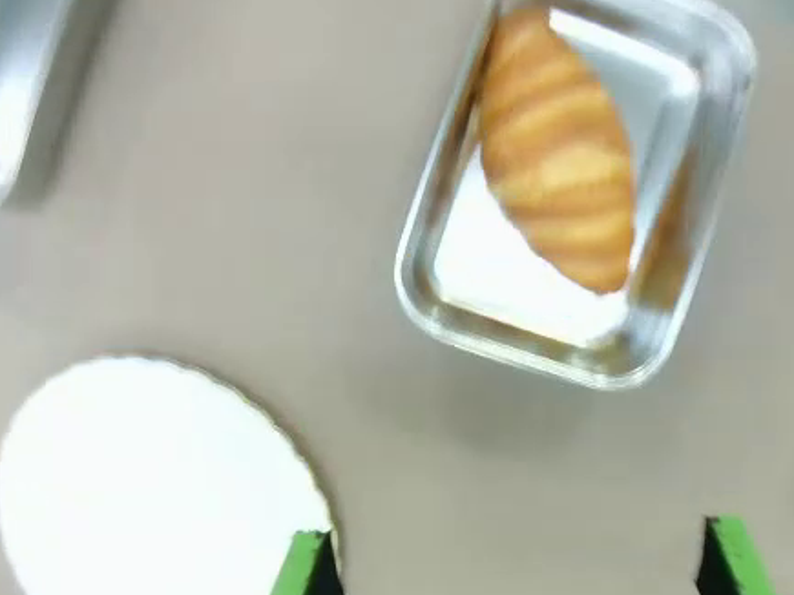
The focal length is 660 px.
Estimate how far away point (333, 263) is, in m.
0.327
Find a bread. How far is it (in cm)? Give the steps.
Location: (559, 161)
Opposite edges: (488, 182), (623, 127)
Size in the image = sqrt((623 - 488)^2 + (182 - 127)^2) = 146 px
Real size ≈ 6.7 cm
Depth = focal length * real size / size in the image = 660 * 6.7 / 146 = 30.3 cm
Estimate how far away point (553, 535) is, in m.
0.357
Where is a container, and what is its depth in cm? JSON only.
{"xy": [672, 57], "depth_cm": 30.5}
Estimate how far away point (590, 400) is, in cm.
34.5
